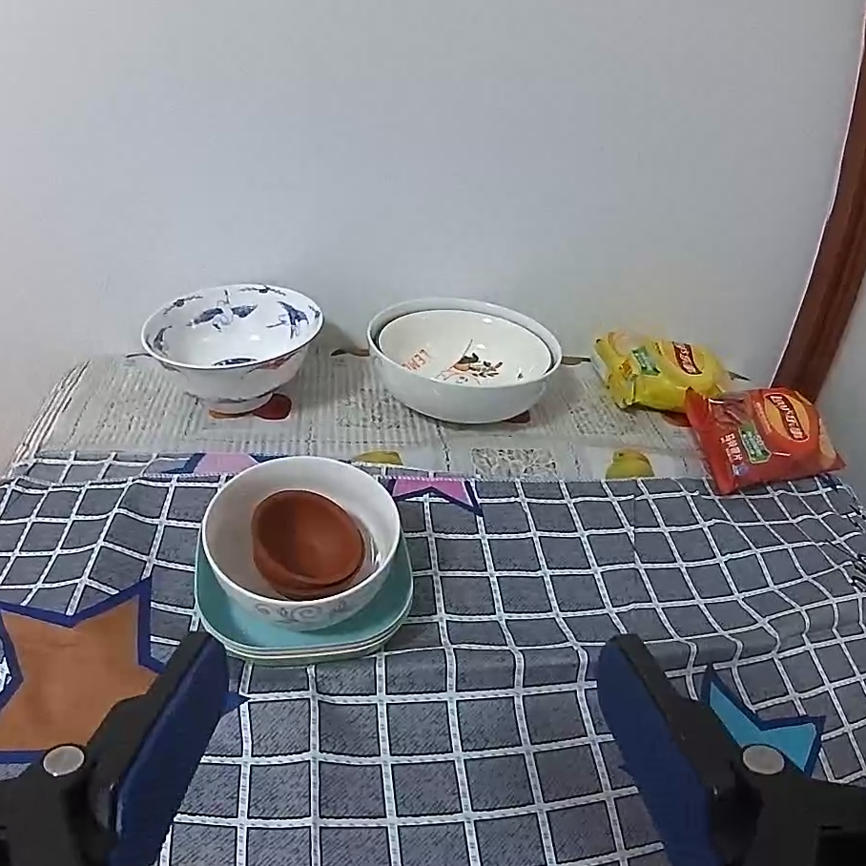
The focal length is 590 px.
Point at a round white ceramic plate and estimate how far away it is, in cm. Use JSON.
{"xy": [451, 347], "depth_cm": 65.0}
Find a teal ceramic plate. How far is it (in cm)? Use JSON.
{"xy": [244, 635], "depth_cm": 34.3}
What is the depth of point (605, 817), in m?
0.292
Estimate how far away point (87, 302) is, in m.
0.595
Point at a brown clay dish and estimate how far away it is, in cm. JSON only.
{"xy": [308, 546], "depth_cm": 37.5}
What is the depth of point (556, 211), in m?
0.601
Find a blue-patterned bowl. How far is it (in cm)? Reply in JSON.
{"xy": [234, 342], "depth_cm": 61.2}
